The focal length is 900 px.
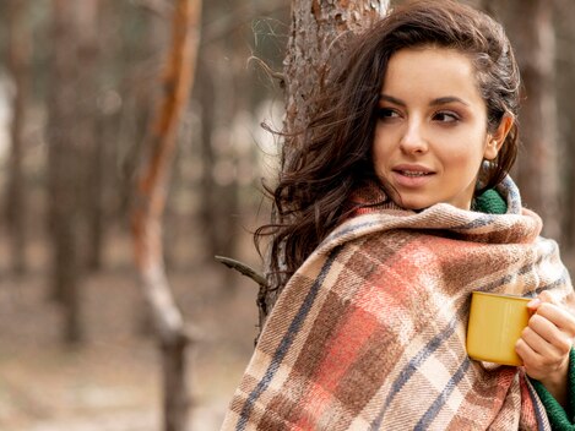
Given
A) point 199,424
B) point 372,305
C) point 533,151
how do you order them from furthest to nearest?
point 199,424 → point 533,151 → point 372,305

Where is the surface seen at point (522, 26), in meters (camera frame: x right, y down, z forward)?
(1.57, -1.26, 5.99)

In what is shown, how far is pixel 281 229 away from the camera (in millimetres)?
2141

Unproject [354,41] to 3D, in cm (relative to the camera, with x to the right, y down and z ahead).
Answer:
(16, -42, 216)

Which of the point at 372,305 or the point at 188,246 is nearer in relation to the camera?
the point at 372,305

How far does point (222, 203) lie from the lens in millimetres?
17354

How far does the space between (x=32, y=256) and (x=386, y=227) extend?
20.6 metres

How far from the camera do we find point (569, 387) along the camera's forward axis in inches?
78.9

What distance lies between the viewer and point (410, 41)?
202cm

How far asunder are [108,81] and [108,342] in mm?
10137

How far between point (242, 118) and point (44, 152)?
16.3 ft

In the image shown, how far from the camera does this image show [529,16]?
19.6 feet

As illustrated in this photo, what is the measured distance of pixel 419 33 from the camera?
201 centimetres

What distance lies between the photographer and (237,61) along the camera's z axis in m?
16.4

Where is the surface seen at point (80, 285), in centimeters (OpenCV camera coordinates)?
(-303, 103, 1311)

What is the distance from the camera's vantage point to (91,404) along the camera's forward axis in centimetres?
959

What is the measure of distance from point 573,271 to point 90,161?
10401 millimetres

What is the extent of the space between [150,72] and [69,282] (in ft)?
19.8

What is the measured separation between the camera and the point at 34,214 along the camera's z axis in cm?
2854

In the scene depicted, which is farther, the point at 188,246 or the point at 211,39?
the point at 188,246

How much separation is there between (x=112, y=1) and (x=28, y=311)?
7.76 metres

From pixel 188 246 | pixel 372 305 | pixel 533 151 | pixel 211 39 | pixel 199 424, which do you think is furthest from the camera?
pixel 188 246
